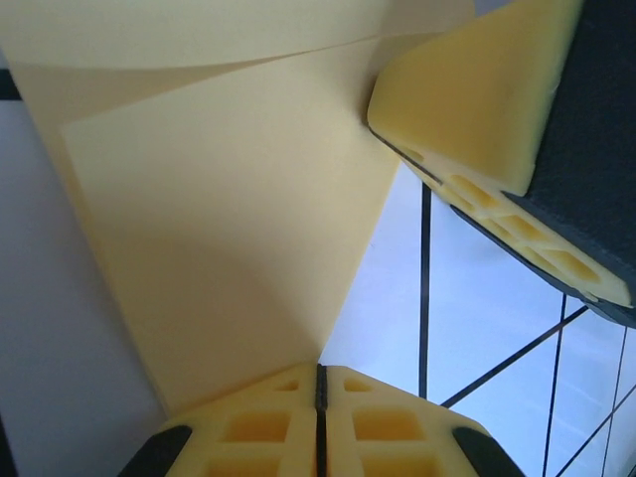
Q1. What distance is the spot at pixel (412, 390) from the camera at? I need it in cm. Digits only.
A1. 12.1

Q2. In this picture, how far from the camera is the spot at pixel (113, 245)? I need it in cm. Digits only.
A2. 6.4

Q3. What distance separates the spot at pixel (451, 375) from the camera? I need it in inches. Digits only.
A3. 5.2

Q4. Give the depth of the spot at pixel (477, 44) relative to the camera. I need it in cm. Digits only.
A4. 6.8

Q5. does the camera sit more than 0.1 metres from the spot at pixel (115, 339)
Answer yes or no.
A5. no

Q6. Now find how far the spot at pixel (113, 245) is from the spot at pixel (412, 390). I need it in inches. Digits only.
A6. 3.8

